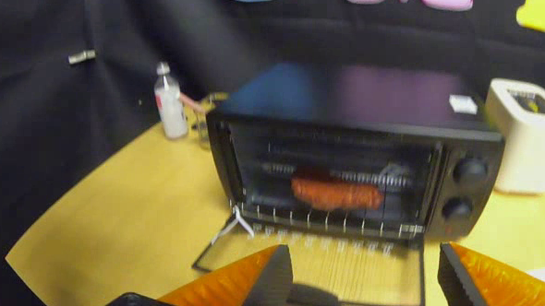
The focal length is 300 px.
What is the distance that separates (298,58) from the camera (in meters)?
0.839

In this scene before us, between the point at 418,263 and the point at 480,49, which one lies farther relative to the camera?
the point at 480,49

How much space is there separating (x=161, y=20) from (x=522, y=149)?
105.1 cm

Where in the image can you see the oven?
(357, 151)

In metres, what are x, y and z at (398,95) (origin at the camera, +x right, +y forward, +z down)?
(0.153, 0.343, -0.082)

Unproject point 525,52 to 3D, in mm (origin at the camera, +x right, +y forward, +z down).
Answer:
(711, 601, -332)

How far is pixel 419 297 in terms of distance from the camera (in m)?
0.275

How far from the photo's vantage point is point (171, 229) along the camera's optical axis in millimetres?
456

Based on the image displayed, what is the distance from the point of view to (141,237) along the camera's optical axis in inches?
17.47

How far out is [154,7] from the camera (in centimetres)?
85.1

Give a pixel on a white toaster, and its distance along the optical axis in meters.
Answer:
[530, 137], 0.337 meters

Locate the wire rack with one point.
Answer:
(320, 217)

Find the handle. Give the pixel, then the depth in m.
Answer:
[318, 299], 0.286 m

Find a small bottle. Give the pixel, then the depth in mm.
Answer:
[168, 103], 682 mm

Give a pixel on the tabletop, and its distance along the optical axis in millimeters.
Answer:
(136,225), 470 millimeters

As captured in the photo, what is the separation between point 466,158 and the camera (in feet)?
0.874

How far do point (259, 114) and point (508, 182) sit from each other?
16.41 inches

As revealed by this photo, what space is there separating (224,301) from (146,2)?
1068mm

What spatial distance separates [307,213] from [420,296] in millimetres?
193

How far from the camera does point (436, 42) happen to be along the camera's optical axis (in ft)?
2.244

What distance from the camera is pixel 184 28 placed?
0.865 meters

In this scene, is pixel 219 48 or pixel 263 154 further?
pixel 219 48

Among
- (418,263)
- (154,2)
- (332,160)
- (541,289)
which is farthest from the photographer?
(154,2)
